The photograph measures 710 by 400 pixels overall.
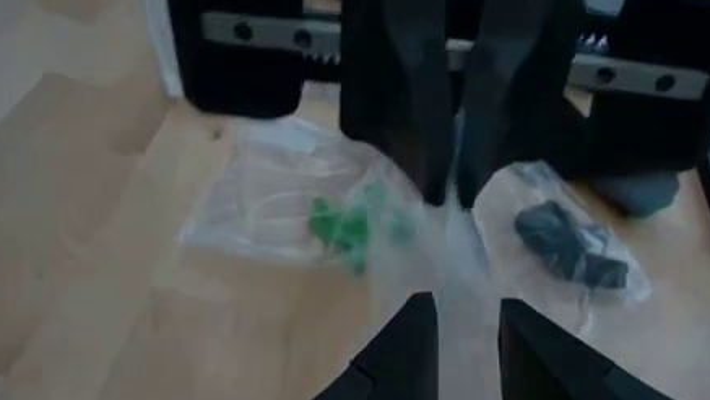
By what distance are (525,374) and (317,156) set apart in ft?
1.12

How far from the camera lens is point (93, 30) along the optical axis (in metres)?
0.44

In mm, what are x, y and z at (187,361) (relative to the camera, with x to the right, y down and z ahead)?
(-91, 89, 296)

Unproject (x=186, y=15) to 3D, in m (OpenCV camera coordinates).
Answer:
(-0.054, -0.060, 0.181)

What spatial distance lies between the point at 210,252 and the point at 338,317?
0.09 metres

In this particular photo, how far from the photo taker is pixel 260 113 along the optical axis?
0.677 ft

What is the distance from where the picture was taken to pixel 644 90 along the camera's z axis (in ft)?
0.57

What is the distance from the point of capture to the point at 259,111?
0.21 metres

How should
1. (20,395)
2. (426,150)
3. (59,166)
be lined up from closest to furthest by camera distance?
1. (426,150)
2. (20,395)
3. (59,166)

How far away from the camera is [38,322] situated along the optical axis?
29.1 centimetres

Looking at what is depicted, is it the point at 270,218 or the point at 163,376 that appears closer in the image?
the point at 163,376

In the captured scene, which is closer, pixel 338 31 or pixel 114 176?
pixel 338 31

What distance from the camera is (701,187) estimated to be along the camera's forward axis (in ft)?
1.76

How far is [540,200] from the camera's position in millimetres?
430

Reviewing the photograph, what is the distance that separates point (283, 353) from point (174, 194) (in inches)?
5.14

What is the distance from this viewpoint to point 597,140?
7.63 inches

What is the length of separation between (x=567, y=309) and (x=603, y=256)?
0.05m

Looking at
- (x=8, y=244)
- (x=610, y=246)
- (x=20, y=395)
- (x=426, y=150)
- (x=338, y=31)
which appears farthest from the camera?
(x=610, y=246)

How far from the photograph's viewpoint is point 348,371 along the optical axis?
7.2cm

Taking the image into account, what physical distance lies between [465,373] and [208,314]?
0.535 ft

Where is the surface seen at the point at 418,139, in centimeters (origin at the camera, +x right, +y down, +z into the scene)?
(1.5, -1.4, 12.5)

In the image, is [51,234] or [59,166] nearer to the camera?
[51,234]

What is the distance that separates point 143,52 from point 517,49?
0.36 m
